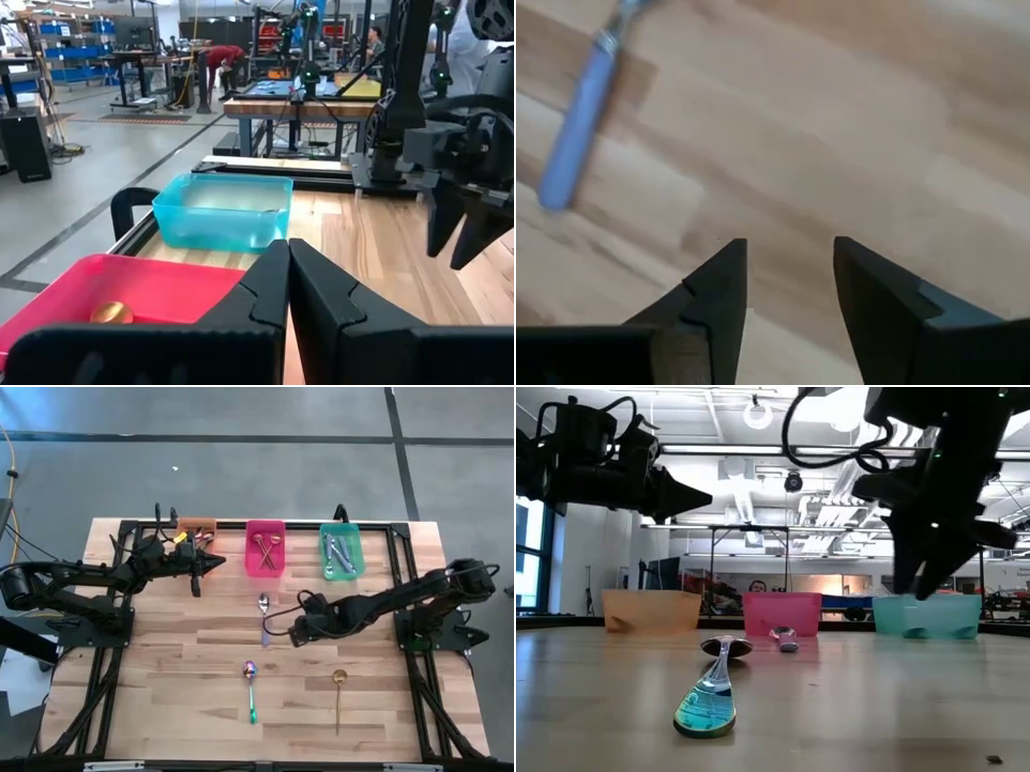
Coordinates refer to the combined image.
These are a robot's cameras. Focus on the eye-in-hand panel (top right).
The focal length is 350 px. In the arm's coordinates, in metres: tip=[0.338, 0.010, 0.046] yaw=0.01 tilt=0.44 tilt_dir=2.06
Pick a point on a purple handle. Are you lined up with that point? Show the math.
Purple handle: at (582, 123)
Going straight down, the gripper lands at: (808, 235)
Gap right in the image ≈ -0.115 m
Gap up in the image ≈ 0.056 m
Image right, in the arm's axes = (cos(yaw), sin(yaw)) = (cos(0.01), sin(0.01)) = (1.000, 0.010)
Image up, in the arm's axes = (-sin(yaw), cos(yaw)) = (-0.010, 1.000)
Move = gap right × image right + gap up × image up = -0.115 × (1.000, 0.010) + 0.056 × (-0.010, 1.000) = (-0.116, 0.055) m
New position = tip + move = (0.338, 0.010) + (-0.116, 0.055) = (0.222, 0.065) m
Distance to move = √((-0.116)² + 0.055²) = 0.128 m
Lined up (within 0.02 m)? 0.128 ≥ 0.02, so no
